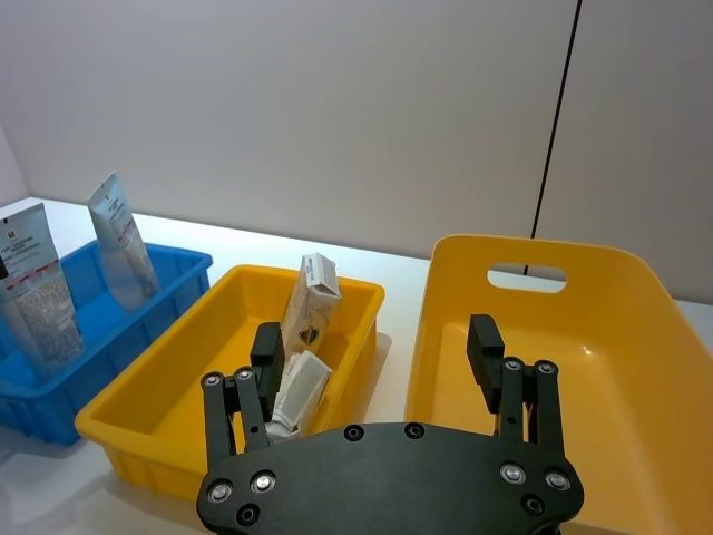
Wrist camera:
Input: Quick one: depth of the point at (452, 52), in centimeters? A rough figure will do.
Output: about 50 centimeters
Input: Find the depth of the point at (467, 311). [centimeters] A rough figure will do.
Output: about 50 centimeters
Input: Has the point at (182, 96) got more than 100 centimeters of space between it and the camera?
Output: no
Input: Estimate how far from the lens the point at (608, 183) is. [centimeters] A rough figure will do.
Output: about 52 centimeters
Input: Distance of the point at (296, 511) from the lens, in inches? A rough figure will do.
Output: about 4 inches
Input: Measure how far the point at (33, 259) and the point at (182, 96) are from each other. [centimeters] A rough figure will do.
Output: about 36 centimeters
